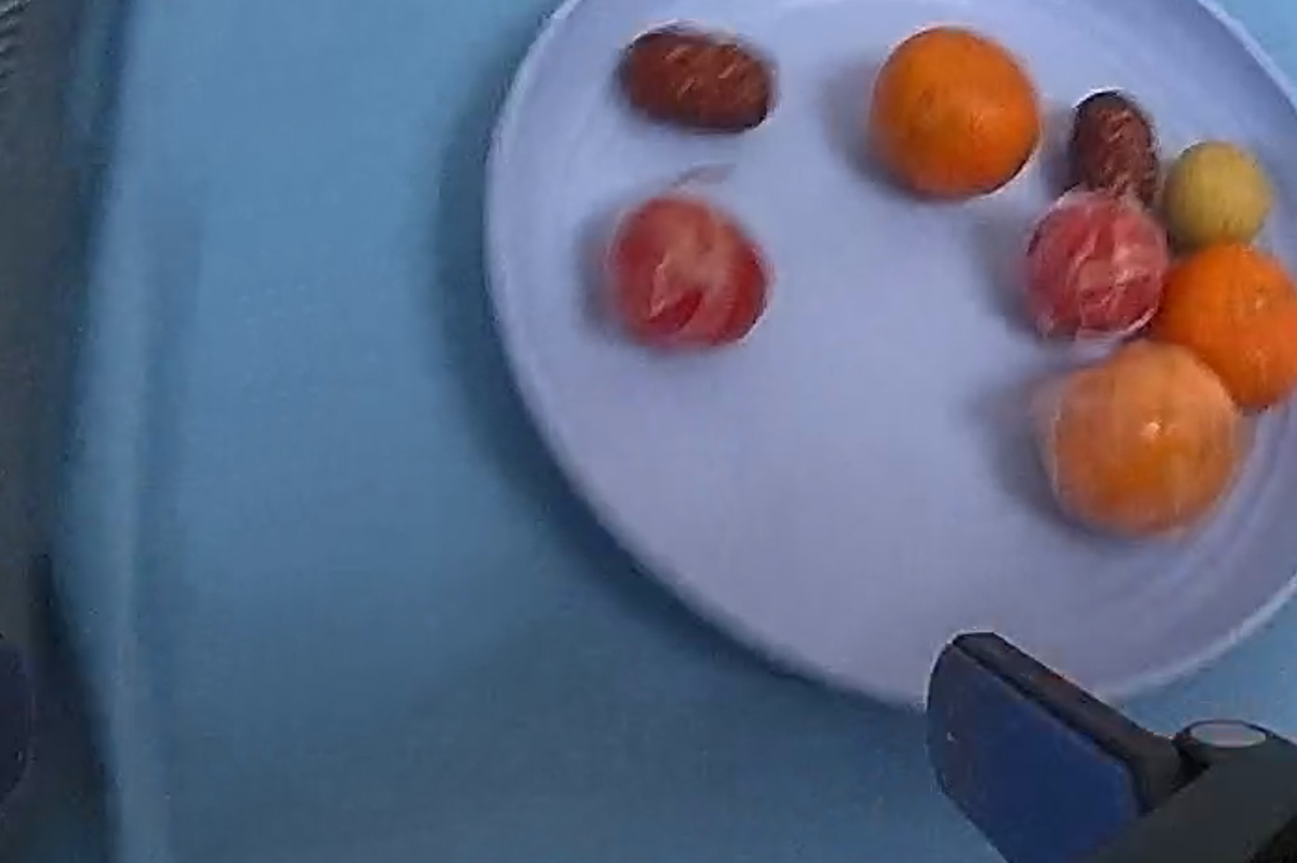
Suppose I flip the picture like a mirror. Where does the small ball fruit at (1216, 196) land relative to the small round fruit at (689, 270): left or right? left
To pan the camera from the small round fruit at (689, 270) toward the small ball fruit at (1216, 196), which way should it not turn, right or left? left
